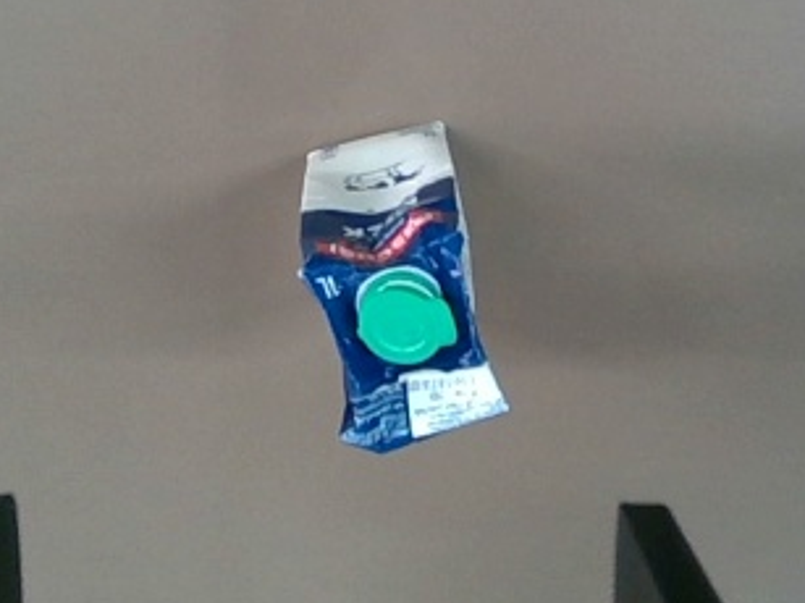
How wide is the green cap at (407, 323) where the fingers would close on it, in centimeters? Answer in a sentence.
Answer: Measured across, the green cap at (407, 323) comes to 3.2 cm.
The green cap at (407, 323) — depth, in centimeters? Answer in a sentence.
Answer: The depth of the green cap at (407, 323) is 35.7 cm.
